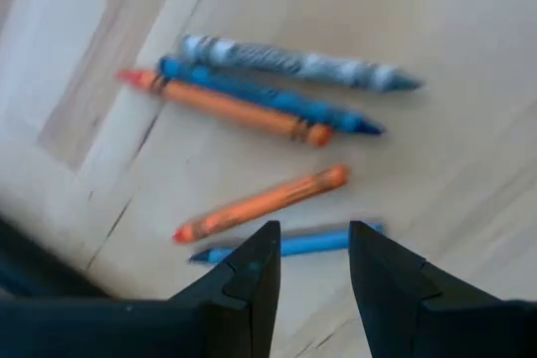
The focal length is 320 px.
Q1. Of the blue-grey crayon at 217,51 and the orange-red crayon at 316,184, which would the gripper's fingertips have to travel farther to reach?
A1. The blue-grey crayon.

Q2. When the blue crayon at 318,112 is moved to the blue-grey crayon at 217,51, does it go right or left in the photo?
A2. Left.

Q3. Using the blue crayon at 318,112 as the anchor, which vertical direction in the image is the orange-red crayon at 316,184? Answer up or down.
A3. Down.

